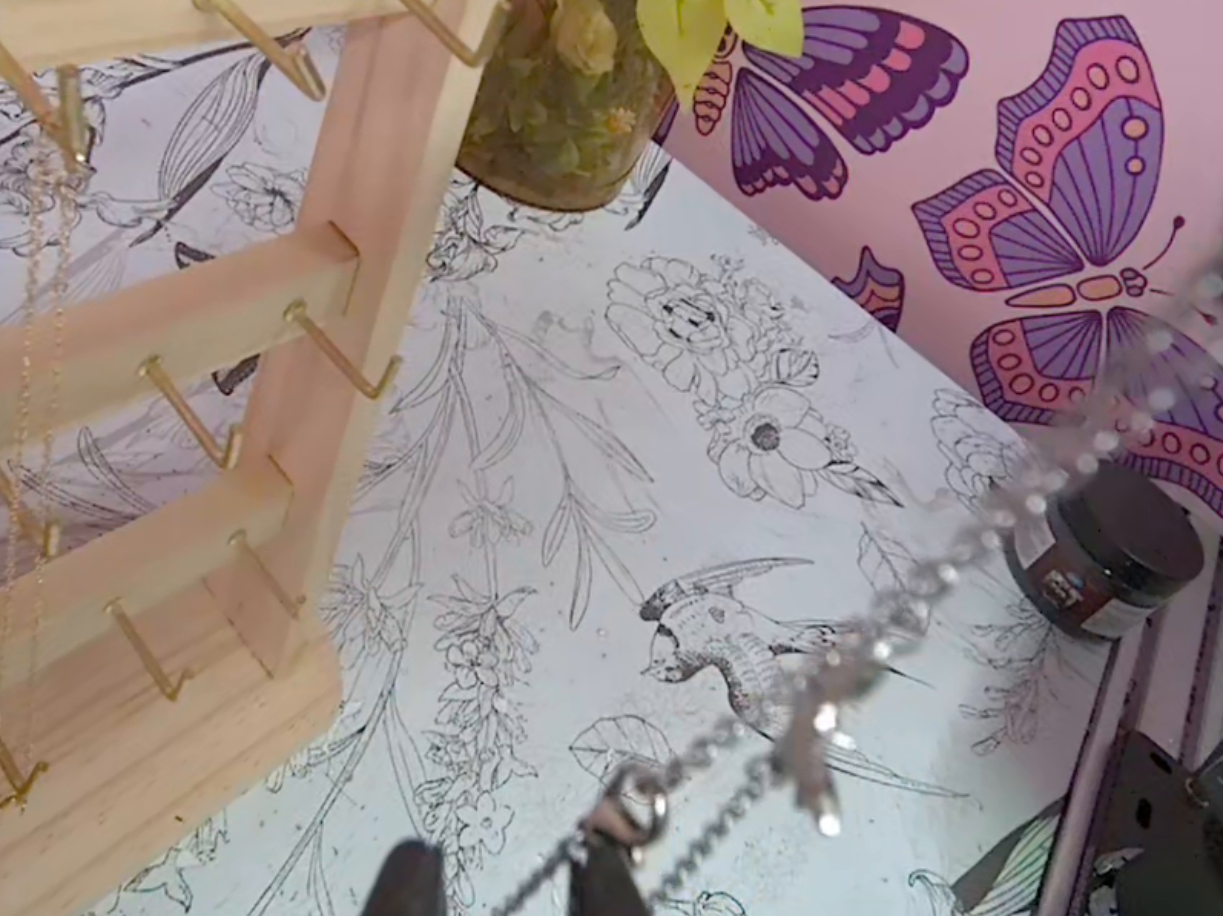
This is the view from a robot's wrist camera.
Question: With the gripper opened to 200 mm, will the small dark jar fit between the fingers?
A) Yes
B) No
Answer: A

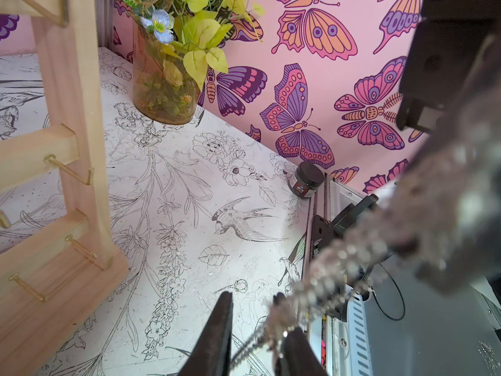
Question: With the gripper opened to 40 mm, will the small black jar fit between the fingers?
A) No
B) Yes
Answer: A

